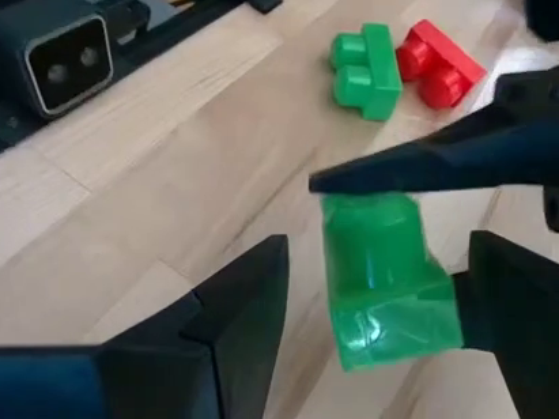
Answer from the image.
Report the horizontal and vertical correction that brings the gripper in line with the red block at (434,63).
6.4 centimeters right, 1.9 centimeters up.
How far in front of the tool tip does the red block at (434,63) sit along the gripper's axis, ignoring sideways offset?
24.5 centimeters.
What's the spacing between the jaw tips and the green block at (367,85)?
19.5 centimeters.
